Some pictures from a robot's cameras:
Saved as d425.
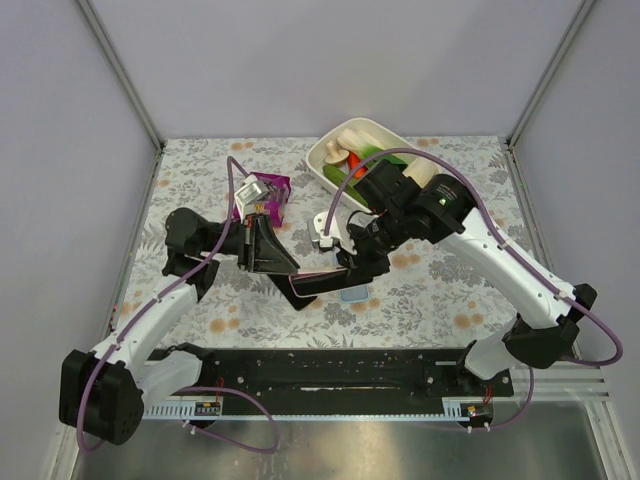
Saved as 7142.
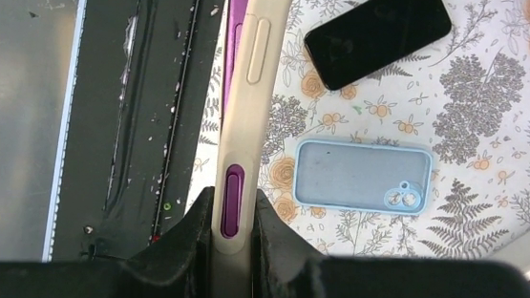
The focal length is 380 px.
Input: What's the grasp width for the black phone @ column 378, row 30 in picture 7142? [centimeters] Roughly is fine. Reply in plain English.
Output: I'd say 7 centimeters.
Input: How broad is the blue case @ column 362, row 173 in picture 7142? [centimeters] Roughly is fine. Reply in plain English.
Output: I'd say 8 centimeters.
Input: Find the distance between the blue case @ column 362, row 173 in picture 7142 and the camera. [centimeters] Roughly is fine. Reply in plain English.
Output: Somewhere near 43 centimeters.
